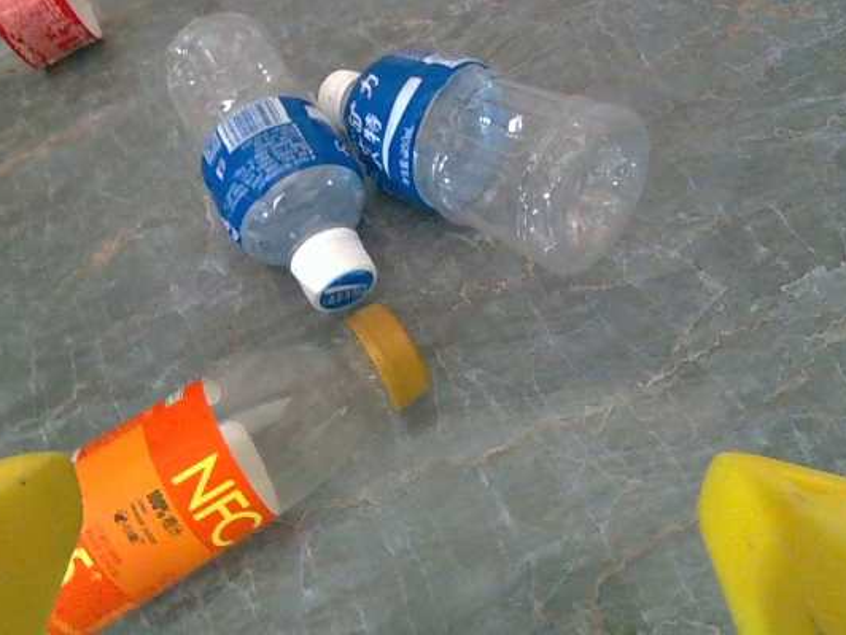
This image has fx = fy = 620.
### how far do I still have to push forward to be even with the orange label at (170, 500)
Approximately 7.5 cm.

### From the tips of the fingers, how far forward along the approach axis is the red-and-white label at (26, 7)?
32.7 cm ahead.

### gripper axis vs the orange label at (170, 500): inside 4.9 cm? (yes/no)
no

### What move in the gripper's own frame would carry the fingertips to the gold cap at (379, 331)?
In the end effector's own frame, reaching the gold cap at (379, 331) takes a move of 0.4 cm to the left, 5.8 cm down and 12.8 cm forward.

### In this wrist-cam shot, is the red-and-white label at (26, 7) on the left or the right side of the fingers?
My answer: left.

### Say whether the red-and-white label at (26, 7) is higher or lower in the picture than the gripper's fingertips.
The red-and-white label at (26, 7) is higher in the picture.

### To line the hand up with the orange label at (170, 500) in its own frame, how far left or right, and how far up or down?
Aligning the claw with the orange label at (170, 500) in the tool frame takes 7.1 cm to the left and 8.8 cm down.

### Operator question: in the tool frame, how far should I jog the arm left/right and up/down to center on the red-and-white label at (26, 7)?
Shift 21.8 cm to the left and 4.1 cm up.

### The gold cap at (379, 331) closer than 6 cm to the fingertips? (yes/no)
no

